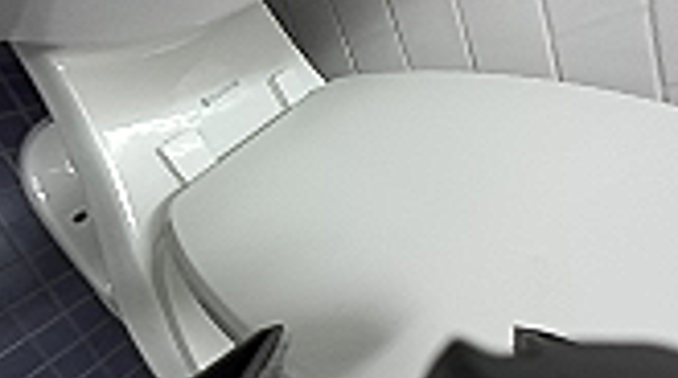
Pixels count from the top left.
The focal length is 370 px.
Does the spot at pixel (191, 76) appear closer to the camera than the spot at pixel (474, 26) in this picture? Write 1 for yes and 0 for no.
1
Could you estimate how far the spot at pixel (622, 80) is from the camera in cm?
It's about 38 centimetres away.
Depth reading at the spot at pixel (88, 297) in cm?
It's about 60 centimetres away.
